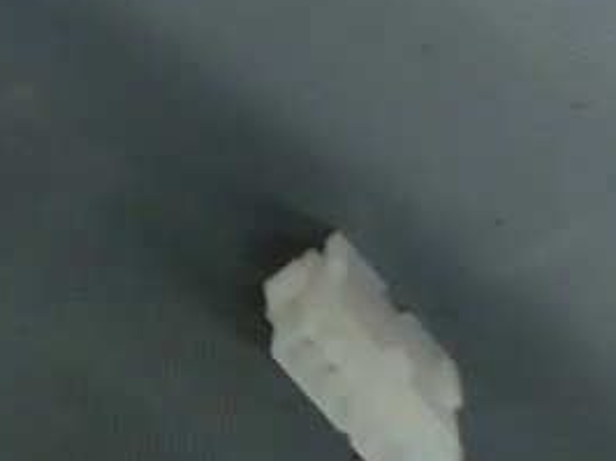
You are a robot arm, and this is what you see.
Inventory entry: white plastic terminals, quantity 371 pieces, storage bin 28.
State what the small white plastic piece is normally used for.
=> It is normally used for joining electrical wires.
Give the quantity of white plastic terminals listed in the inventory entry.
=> The listed quantity is 371 pieces.
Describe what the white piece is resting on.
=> The white piece is resting on a grey, finely textured surface.
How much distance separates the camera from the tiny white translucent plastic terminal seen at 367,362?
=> 15.7 cm
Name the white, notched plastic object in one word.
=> Terminal
